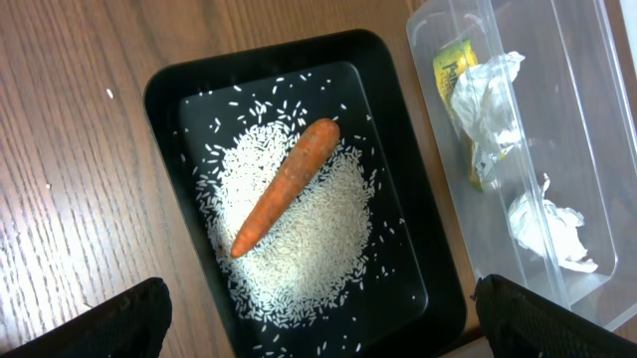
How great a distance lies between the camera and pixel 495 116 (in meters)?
0.256

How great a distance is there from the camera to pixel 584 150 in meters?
0.305

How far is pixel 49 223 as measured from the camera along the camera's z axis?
0.709ft

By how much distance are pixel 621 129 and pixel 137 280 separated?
411 millimetres

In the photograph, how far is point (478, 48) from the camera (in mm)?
241

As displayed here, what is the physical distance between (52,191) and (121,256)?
6.3cm

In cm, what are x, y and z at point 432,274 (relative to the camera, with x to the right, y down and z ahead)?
(10.3, 8.8, 29.7)

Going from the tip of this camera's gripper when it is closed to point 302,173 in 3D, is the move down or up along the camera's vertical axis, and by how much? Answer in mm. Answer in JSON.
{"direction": "up", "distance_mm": 38}

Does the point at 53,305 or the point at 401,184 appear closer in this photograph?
the point at 53,305

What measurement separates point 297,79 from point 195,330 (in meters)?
0.216

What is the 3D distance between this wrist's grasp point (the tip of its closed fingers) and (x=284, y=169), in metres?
0.160

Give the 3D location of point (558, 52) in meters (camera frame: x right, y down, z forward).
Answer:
(0.225, -0.121, 0.302)

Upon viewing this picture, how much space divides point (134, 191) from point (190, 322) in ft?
0.351

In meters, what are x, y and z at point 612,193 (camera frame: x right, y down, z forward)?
(0.269, 0.013, 0.295)

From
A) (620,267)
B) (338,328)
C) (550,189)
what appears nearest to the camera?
(338,328)

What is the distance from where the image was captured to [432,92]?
308 millimetres

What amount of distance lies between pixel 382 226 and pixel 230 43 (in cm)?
20.4

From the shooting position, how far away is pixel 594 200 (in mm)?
309

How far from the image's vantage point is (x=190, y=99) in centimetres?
24.6

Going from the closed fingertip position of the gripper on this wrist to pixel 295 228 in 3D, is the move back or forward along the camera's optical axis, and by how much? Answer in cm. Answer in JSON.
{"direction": "forward", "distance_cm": 17.2}

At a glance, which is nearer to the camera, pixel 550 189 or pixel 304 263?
pixel 304 263

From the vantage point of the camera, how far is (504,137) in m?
0.251

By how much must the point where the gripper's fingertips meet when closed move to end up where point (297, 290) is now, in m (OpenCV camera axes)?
(-0.019, 0.058, 0.172)

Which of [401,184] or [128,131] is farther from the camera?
[401,184]

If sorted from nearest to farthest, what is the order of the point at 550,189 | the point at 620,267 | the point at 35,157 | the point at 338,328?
the point at 35,157 < the point at 338,328 < the point at 620,267 < the point at 550,189

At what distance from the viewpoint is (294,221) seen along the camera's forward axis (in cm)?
26.7

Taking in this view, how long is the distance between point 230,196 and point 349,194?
0.333ft
